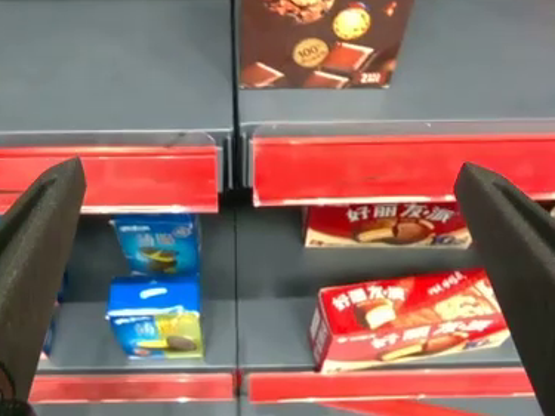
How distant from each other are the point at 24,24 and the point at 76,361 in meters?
0.371

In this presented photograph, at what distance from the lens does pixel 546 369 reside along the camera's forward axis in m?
0.091

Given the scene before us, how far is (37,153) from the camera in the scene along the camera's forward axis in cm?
25.6

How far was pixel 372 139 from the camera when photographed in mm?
274

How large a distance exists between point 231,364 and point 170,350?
0.072m

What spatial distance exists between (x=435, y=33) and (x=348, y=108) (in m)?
0.093

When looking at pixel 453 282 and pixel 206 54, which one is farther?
pixel 453 282

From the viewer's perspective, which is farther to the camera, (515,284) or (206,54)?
(206,54)

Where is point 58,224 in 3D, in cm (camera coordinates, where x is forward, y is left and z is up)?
(9.9, 4.6, -0.3)

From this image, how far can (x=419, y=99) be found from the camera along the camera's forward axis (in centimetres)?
28.3

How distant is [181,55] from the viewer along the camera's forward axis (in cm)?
29.4

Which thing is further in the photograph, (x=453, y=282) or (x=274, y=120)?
(x=453, y=282)

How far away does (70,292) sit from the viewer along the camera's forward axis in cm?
56.9

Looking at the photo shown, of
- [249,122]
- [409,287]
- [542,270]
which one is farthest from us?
[409,287]

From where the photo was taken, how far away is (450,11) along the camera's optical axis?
333 millimetres

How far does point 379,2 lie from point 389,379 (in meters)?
0.426

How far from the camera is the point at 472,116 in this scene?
10.89 inches

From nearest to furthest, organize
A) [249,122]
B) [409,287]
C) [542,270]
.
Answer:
[542,270] < [249,122] < [409,287]

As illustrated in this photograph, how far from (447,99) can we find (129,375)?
1.425 feet

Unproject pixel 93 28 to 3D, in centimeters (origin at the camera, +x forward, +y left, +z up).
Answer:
(30.4, 12.0, 11.7)

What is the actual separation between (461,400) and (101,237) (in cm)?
47.0

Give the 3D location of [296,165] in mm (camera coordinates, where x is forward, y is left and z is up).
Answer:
(276, -10, 24)

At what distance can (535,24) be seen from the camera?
32.8 centimetres
